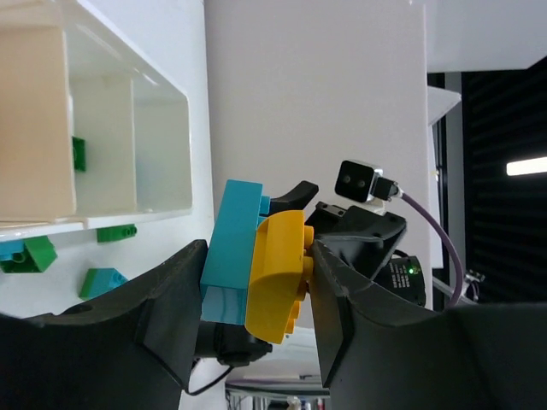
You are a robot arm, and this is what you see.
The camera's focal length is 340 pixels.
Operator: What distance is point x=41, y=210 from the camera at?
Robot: 22.7 centimetres
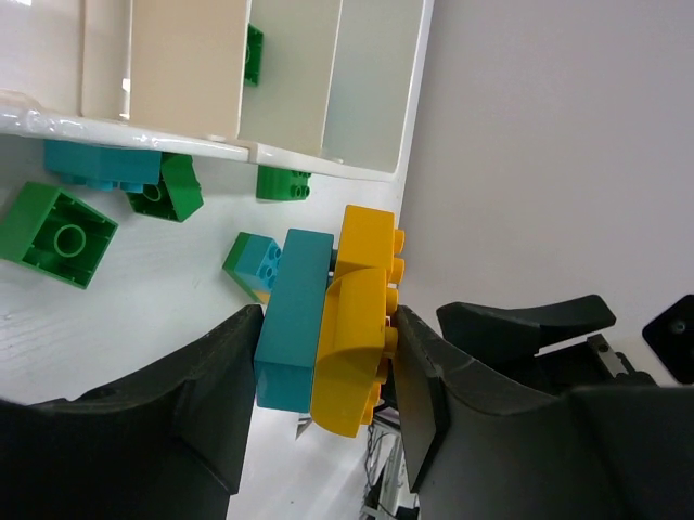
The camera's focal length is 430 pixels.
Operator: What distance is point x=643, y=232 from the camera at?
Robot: 66.7 centimetres
